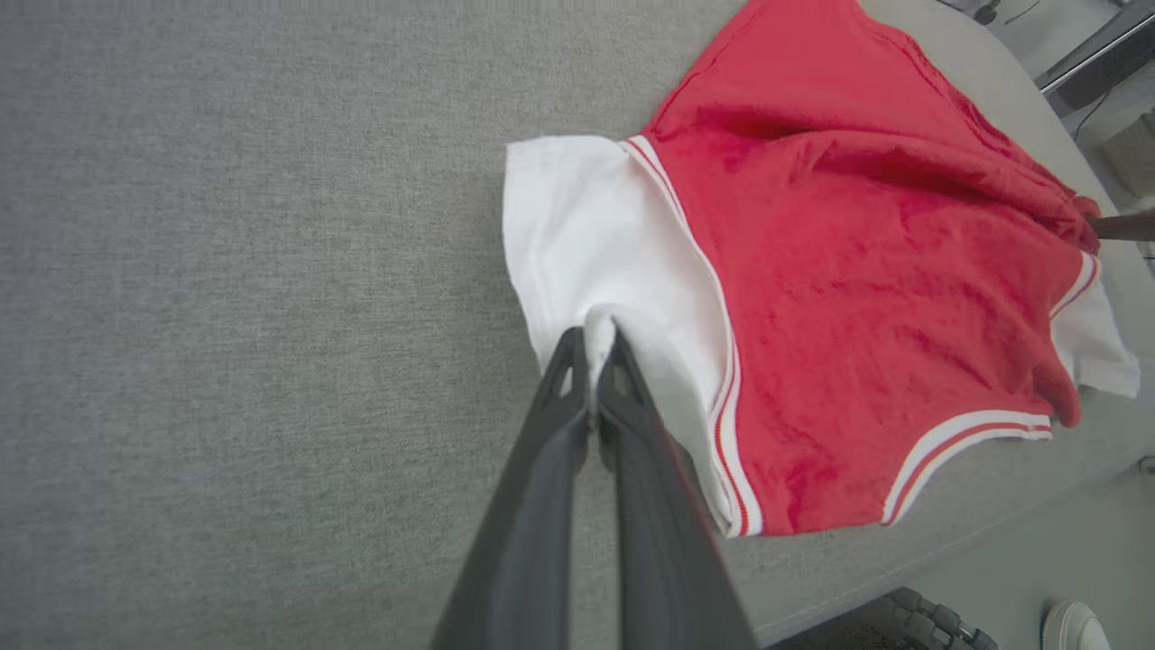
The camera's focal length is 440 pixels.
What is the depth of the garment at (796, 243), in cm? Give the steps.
Actual size ≈ 24.0 cm
Edge pixels: (700, 58), (923, 484)
Size in the image = √((923 − 700)² + (484 − 58)²) = 481 px
Distance = focal length × actual size / size in the image = 440 × 24.0 / 481 = 22.0 cm
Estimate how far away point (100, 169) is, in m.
0.135
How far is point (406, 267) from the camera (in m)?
0.157
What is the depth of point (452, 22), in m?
0.198
